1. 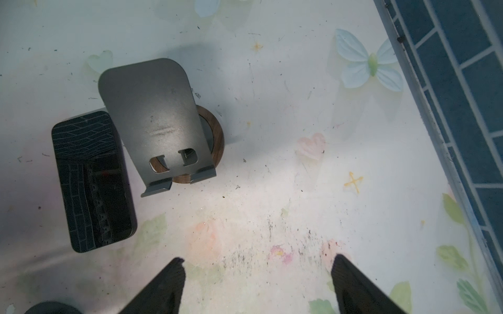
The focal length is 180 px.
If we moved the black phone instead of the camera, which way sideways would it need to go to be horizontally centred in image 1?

right

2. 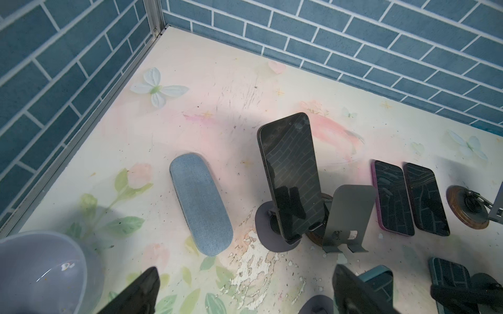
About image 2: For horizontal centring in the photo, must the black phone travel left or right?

left

